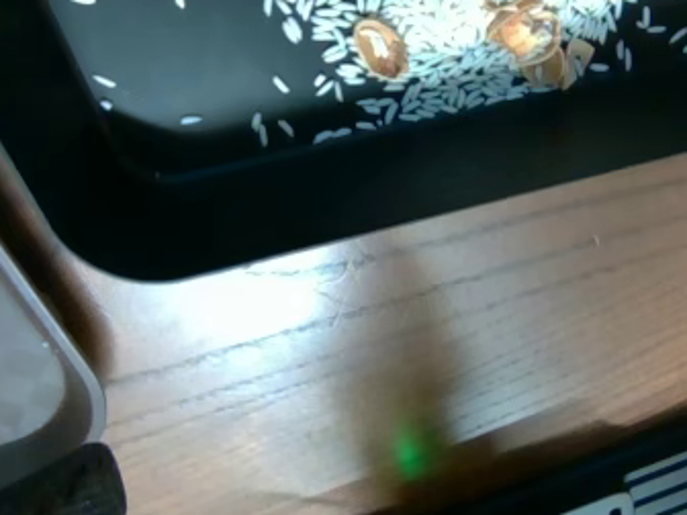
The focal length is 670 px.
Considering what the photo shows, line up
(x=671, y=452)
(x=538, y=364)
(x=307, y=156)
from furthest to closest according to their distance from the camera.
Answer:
(x=671, y=452), (x=538, y=364), (x=307, y=156)

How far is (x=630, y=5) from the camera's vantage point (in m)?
0.19

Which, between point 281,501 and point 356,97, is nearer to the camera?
point 356,97

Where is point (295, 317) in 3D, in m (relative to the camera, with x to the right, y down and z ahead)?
(-0.017, 0.022, 0.251)

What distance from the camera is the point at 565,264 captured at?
25.4 centimetres

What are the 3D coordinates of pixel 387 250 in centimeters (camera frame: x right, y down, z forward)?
(1.6, -0.3, 23.9)

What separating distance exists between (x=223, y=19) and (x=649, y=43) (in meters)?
0.13

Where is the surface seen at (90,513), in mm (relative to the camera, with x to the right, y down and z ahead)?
(-33, 34, 94)

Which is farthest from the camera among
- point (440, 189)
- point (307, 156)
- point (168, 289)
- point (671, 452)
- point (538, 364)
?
point (671, 452)

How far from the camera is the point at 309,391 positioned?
0.27 m

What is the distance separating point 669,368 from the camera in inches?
11.77

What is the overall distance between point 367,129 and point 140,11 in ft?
0.23

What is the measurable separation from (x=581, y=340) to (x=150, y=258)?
0.18 m

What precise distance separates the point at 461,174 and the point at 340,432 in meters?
0.15

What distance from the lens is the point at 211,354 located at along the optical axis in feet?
0.84

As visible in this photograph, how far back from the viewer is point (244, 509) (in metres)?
0.31

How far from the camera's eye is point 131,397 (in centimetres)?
26.3

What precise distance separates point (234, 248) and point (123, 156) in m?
0.05

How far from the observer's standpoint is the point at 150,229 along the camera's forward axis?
198 millimetres

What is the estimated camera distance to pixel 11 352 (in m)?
0.24

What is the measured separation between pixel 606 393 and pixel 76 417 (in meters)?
0.23

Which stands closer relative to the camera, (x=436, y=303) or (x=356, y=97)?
(x=356, y=97)

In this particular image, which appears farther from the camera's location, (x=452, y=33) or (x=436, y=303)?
(x=436, y=303)
